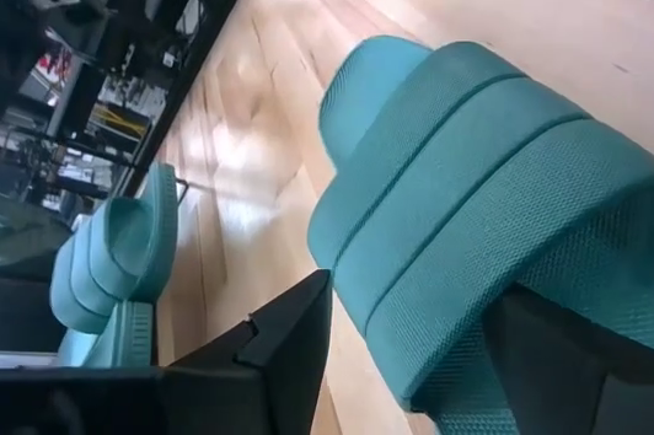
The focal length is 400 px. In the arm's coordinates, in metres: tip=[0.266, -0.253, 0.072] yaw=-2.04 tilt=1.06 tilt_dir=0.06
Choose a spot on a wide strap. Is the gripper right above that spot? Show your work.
Wide strap: pixel (466, 239)
Where the gripper would land: (413, 289)
Error right in the image ≈ 0.019 m
Error up in the image ≈ 0.009 m
Image right, in the arm's axes = (cos(yaw), sin(yaw)) = (cos(-2.04), sin(-2.04)) = (-0.452, -0.892)
Image up, in the arm's axes = (-sin(yaw), cos(yaw)) = (0.892, -0.452)
Move = error right × image right + error up × image up = 0.019 × (-0.452, -0.892) + 0.009 × (0.892, -0.452) = (-0.001, -0.021) m
Target = tip + move = (0.266, -0.253) + (-0.001, -0.021) = (0.265, -0.274) m
Distance to move = √((-0.001)² + (-0.021)²) = 0.021 m
Lined up (within 0.02 m)? 0.021 ≥ 0.02, so no
